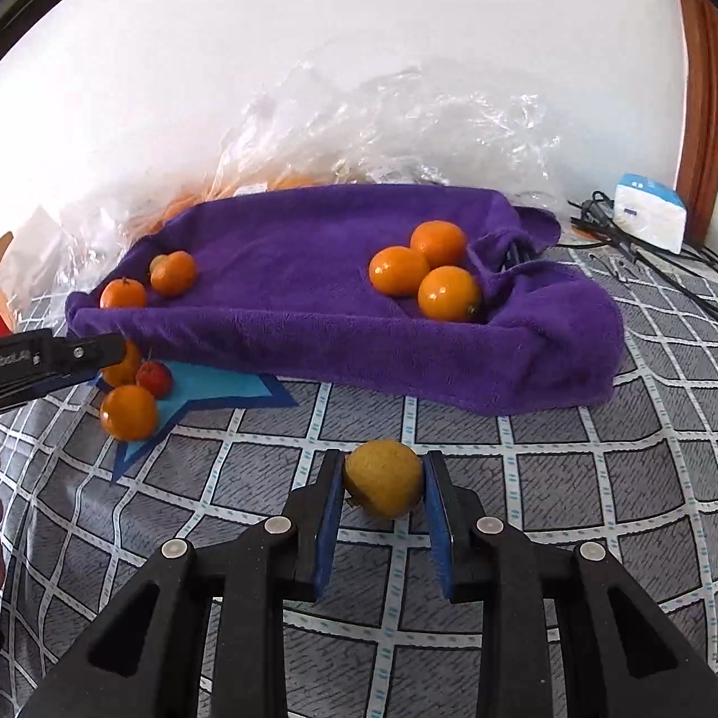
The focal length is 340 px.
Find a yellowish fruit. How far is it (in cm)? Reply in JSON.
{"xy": [381, 475], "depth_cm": 10.4}
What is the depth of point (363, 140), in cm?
34.3
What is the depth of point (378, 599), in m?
0.098
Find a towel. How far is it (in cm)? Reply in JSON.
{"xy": [282, 299], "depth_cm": 21.9}
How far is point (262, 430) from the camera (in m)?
0.154
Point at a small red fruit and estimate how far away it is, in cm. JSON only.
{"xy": [152, 377], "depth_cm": 16.3}
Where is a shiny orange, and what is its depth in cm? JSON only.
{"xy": [397, 271], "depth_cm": 19.4}
